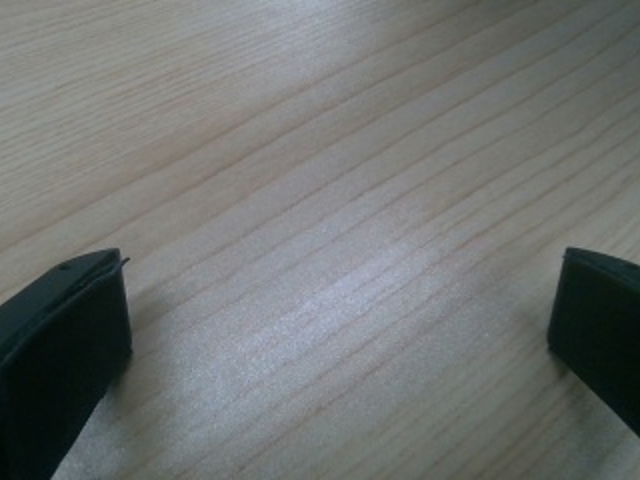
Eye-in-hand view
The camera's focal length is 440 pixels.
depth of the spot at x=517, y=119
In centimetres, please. around 12.9 cm
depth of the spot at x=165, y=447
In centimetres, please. around 8.6 cm
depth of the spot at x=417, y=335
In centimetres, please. around 9.9 cm
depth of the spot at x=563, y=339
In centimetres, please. around 9.0 cm
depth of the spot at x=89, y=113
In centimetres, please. around 12.3 cm
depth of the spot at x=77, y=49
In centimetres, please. around 13.4 cm
